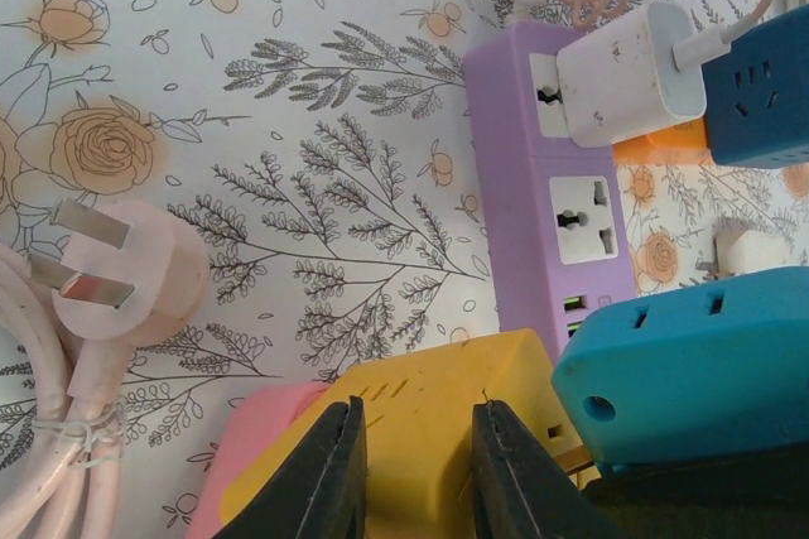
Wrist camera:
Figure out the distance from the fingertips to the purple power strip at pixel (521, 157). 5.3 in.
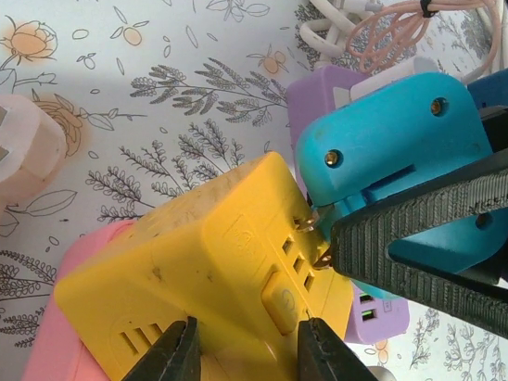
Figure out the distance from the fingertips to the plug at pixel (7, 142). 4.0 in.
